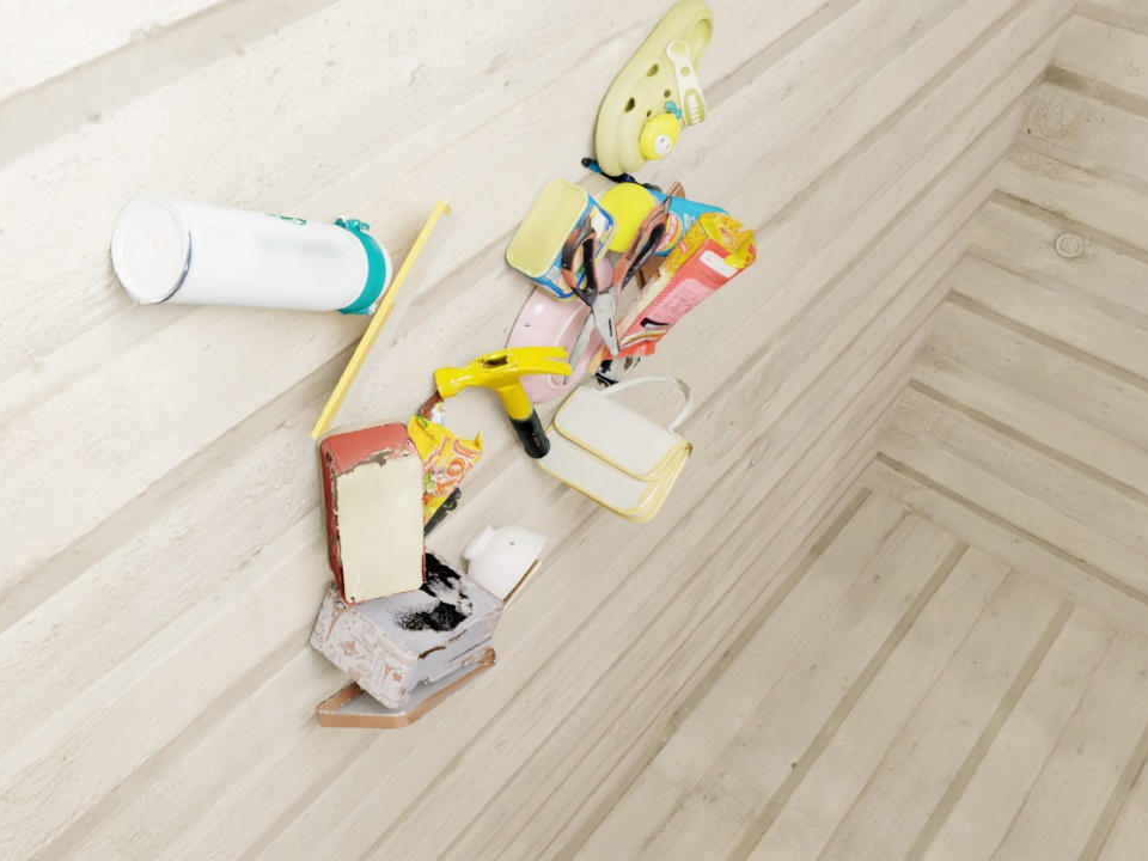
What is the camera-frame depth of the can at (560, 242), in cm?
107.3
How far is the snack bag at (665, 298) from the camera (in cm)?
120.7
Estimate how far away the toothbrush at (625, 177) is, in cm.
115.3
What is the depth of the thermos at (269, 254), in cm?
75.3
